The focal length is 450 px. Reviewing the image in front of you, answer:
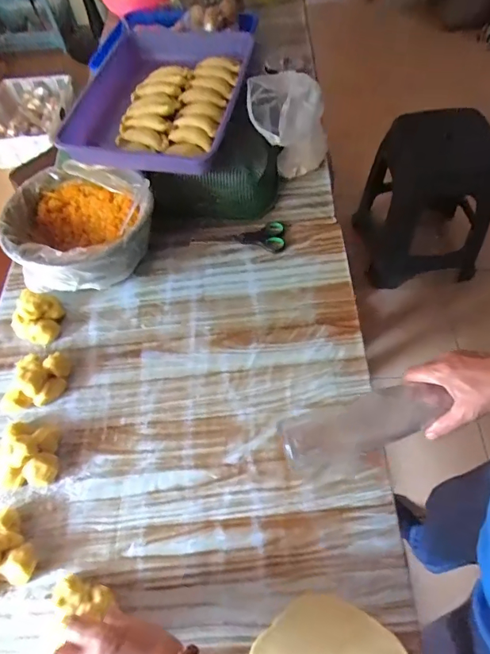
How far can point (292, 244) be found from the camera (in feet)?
2.528

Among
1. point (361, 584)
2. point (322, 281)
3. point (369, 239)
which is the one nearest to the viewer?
point (361, 584)

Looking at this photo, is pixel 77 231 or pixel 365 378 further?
pixel 77 231

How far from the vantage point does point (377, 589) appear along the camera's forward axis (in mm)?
498

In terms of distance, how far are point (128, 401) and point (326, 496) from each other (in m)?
0.299

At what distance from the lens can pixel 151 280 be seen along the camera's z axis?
755mm

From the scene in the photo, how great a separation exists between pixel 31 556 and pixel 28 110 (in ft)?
7.043

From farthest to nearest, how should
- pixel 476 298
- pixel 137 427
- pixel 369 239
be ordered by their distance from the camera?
pixel 369 239
pixel 476 298
pixel 137 427

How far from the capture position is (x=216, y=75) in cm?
81.3

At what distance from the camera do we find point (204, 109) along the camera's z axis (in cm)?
75.4

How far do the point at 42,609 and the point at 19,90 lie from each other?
229.2cm

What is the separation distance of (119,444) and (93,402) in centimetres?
7.8

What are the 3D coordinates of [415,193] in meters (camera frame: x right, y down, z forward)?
(0.570, -0.448, 1.494)

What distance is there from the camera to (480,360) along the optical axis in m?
0.482

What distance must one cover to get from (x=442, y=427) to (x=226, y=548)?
0.287 m

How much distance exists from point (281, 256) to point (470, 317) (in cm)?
108.7

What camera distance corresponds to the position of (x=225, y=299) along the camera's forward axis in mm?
719

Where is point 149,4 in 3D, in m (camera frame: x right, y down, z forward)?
(-0.246, -0.831, 1.150)

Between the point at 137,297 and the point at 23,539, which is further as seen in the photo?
the point at 137,297

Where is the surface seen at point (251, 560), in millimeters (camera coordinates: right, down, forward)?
(8, 272, 519)

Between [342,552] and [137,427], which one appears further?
[137,427]

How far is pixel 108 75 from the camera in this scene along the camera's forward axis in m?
0.796

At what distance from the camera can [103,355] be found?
0.680 m
